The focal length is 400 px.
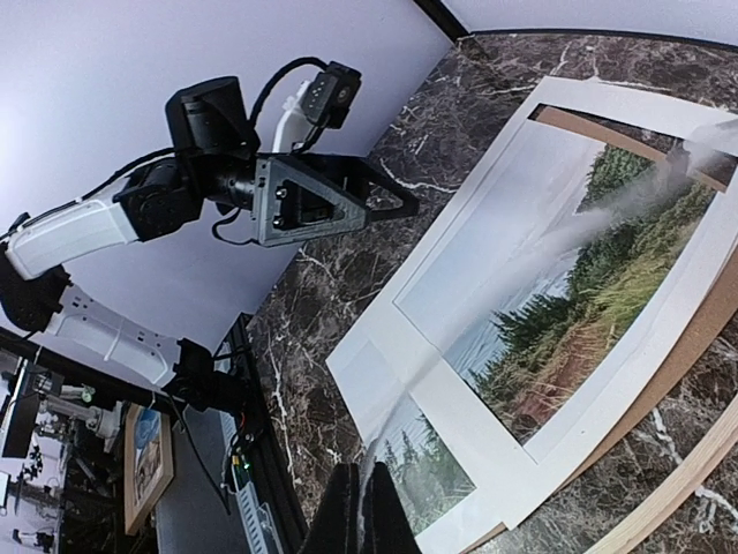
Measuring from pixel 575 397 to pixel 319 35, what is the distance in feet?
2.166

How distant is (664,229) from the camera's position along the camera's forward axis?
0.251 m

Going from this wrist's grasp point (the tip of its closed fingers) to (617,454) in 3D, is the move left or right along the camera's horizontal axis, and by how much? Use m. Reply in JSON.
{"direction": "right", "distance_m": 0.182}

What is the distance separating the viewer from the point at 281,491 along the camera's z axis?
460 mm

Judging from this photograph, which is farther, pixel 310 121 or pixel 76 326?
pixel 76 326

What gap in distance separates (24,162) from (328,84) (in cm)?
58.8

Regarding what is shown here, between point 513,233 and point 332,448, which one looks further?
point 332,448

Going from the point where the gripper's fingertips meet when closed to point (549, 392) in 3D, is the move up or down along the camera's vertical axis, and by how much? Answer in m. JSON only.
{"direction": "down", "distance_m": 0.038}

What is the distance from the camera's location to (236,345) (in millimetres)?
743

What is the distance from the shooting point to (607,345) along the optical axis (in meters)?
0.257

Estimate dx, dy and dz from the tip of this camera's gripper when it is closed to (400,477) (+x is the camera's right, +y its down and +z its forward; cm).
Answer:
(4.0, 13.6, 24.7)

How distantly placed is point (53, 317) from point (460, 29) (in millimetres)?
833

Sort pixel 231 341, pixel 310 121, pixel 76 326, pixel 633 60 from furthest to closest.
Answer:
pixel 231 341, pixel 76 326, pixel 633 60, pixel 310 121

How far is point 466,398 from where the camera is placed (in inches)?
13.09

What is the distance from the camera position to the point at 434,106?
0.592m

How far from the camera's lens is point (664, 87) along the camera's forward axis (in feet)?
0.941

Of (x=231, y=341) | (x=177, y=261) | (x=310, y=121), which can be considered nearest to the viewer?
(x=310, y=121)

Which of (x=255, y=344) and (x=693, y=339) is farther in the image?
(x=255, y=344)

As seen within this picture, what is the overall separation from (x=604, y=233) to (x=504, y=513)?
244 millimetres

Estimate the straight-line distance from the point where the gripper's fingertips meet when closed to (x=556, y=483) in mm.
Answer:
226

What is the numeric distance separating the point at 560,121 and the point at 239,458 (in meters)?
0.643

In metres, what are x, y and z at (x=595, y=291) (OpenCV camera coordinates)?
(0.193, 0.011, 0.282)

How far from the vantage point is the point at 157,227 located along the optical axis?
0.349 metres

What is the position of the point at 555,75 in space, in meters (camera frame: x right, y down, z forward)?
(0.250, -0.256, 0.414)

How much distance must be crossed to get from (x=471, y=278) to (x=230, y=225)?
1.557 feet

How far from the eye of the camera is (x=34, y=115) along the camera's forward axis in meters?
0.467

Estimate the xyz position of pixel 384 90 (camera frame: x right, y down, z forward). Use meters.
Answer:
(0.049, -0.351, 0.686)
